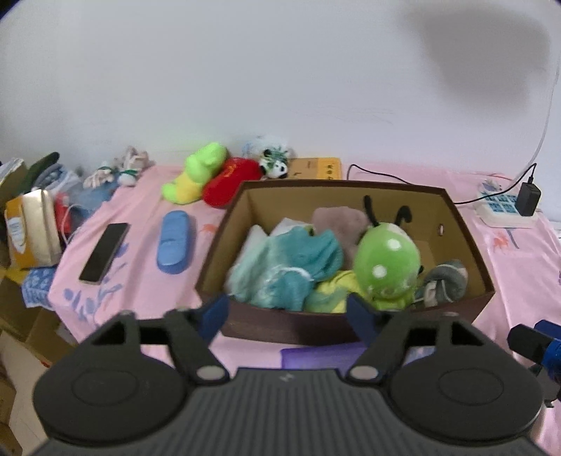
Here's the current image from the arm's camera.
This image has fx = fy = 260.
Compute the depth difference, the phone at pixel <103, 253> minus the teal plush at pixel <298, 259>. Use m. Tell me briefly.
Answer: Roughly 0.201 m farther from the camera.
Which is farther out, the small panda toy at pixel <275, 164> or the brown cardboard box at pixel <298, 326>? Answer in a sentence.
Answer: The small panda toy is further.
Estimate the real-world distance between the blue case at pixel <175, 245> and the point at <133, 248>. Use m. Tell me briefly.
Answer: Estimated: 0.123 m.
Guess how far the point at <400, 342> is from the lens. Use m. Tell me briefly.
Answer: Roughly 0.073 m.
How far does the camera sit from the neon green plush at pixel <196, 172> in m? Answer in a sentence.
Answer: I'd say 0.515 m.
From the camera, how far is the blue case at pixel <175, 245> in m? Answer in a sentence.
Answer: The depth is 0.429 m.
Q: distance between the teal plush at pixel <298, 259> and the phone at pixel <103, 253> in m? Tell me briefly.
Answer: Around 0.457 m.
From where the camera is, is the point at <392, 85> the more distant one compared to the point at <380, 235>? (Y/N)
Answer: Y
